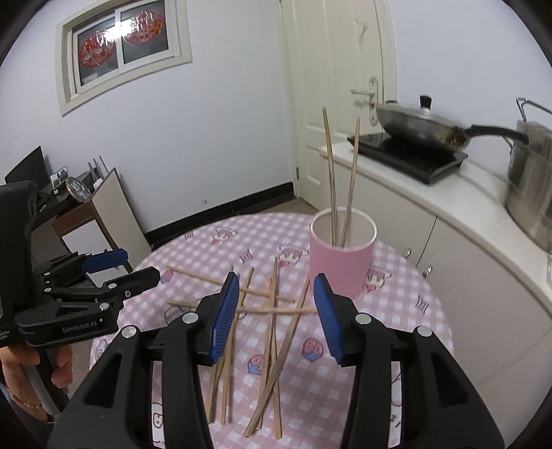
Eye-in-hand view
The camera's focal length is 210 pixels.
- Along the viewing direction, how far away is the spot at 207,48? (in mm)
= 1041
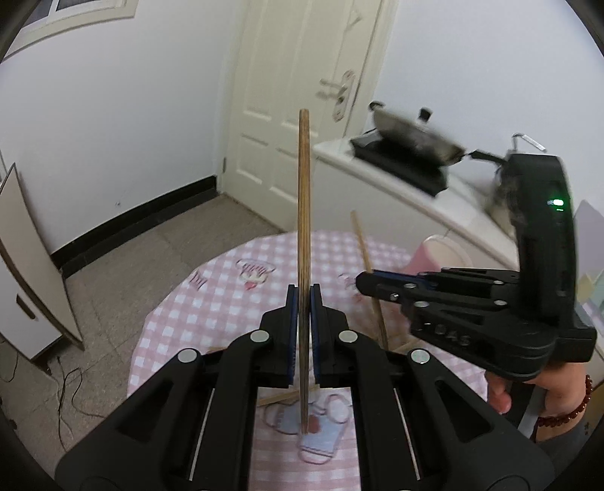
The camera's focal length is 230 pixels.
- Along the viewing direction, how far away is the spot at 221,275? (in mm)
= 301
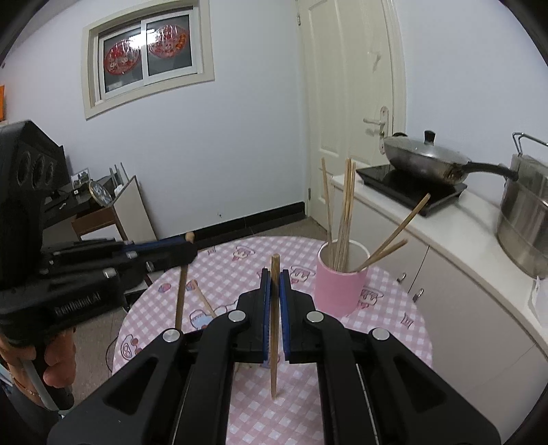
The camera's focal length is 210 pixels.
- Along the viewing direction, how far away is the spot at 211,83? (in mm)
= 1241
